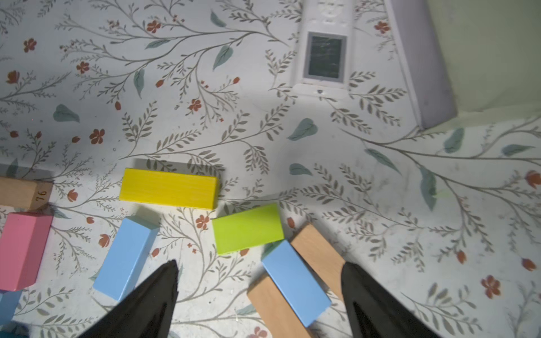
Query: Horizontally in the image, which side of the gripper is the remote on?
[A] left [B] right
Result: B
Query: Would the gripper's fingertips need to travel more than 16cm in a straight line to reach the green block seen at column 247, row 228?
[A] No [B] Yes
Result: A
Query: Does the green block seen at column 247, row 228 need to move down or up in the image so that it reaches the remote?
[A] up [B] down
Result: A
